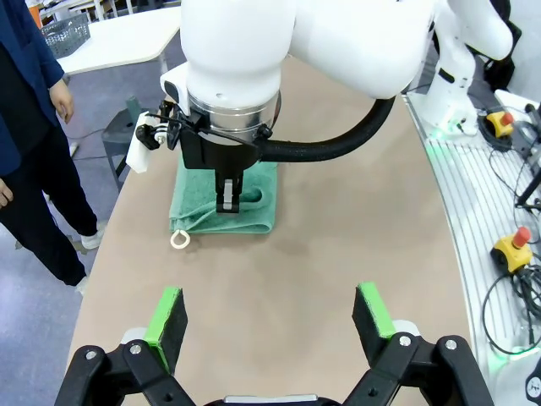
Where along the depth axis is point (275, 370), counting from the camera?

35.7 cm

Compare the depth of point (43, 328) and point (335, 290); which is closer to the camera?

point (335, 290)

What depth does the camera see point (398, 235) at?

47.0 cm

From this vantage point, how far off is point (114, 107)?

219.4 cm

